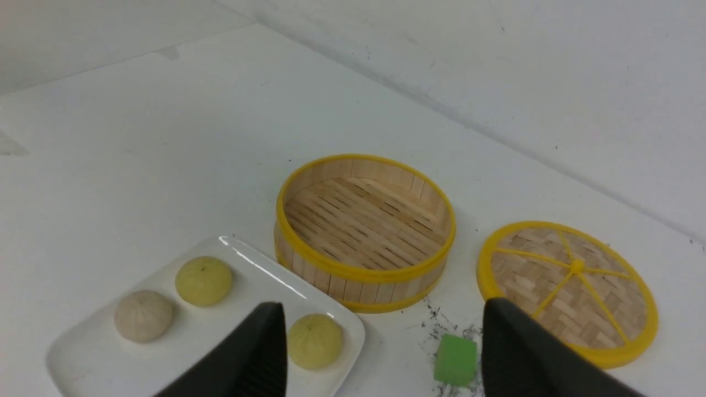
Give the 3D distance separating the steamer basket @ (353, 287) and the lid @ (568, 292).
They're about 25.7 cm apart.
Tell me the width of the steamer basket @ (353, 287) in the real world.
My estimate is 22.6 cm.
